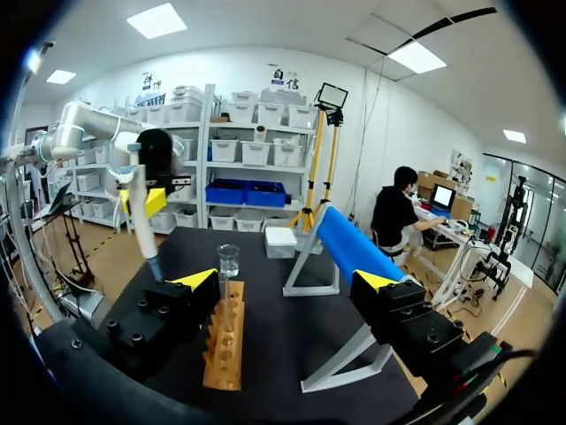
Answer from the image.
Q1. How far into the scene is the rack @ (225, 340), counting from the camera in metres?
A1. approx. 0.24 m

Q2. What's the camera depth reading for the spot at (209, 104) in metres?
A2. approx. 1.59 m

Q3. Quick one: depth of the spot at (302, 236) in metres?
A3. approx. 0.79 m

Q4. I want to know how far the spot at (191, 155) is from the camera. Give it in metres.
A4. approx. 1.84 m

Q5. Now find how far the rack @ (225, 340) is from the spot at (191, 155). Give it in metres.
A5. approx. 2.02 m

Q6. Which lies at a shorter distance from the camera: the spot at (145, 147) or the spot at (195, 173)?
A6. the spot at (145, 147)

Q7. What's the depth of the spot at (365, 132) in this frame in metres?
A7. approx. 2.42 m

Q8. Tell me the distance from the camera to the spot at (416, 161). Give it in metres.
A8. approx. 2.66 m

